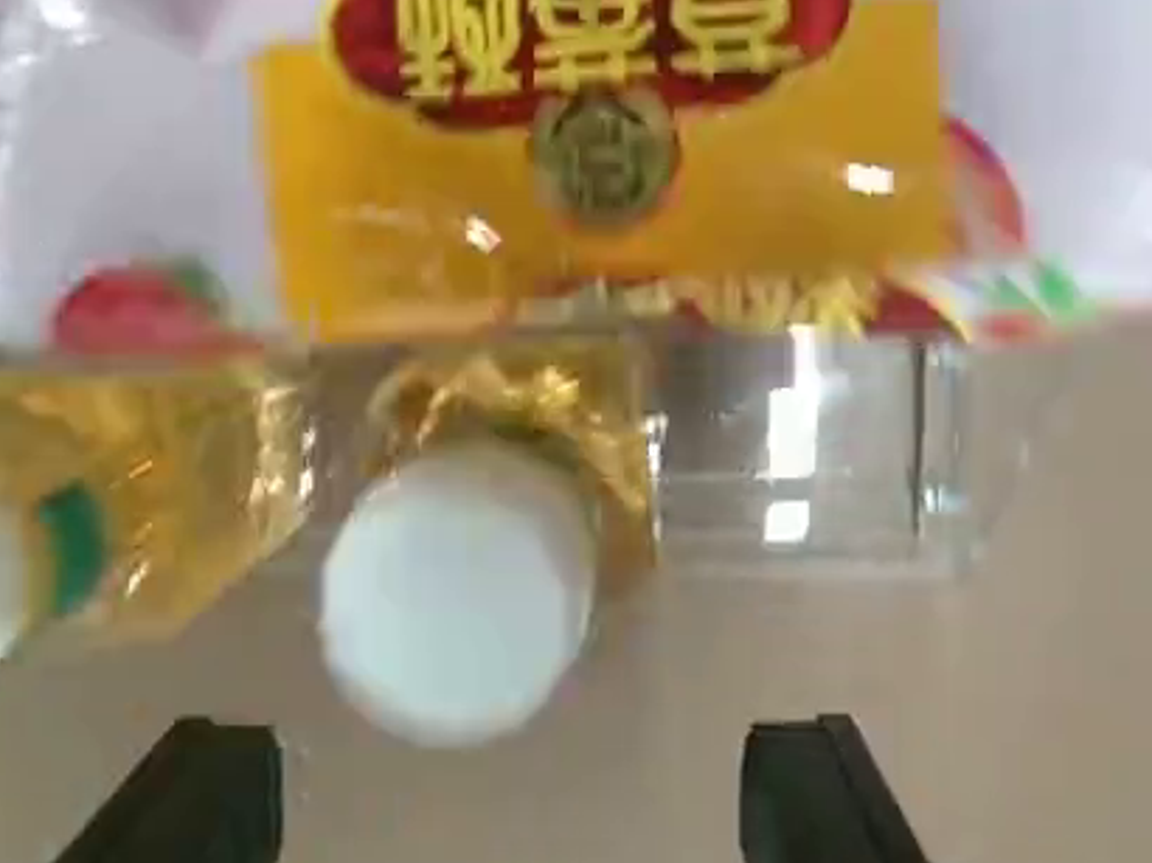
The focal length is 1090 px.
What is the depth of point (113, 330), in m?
0.136
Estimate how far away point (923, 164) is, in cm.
12.5
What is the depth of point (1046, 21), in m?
0.125
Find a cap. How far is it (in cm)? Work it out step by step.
Location: (462, 563)
Opposite edges: (441, 743), (474, 444)
Apparent span = sqrt((474 - 441)**2 + (743 - 444)**2) = 301 px
Real span ~ 4.4 cm
Depth = focal length * real span / apparent span = 1090 * 4.4 / 301 = 15.9 cm
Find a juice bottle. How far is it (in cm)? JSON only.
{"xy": [102, 501], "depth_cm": 21.1}
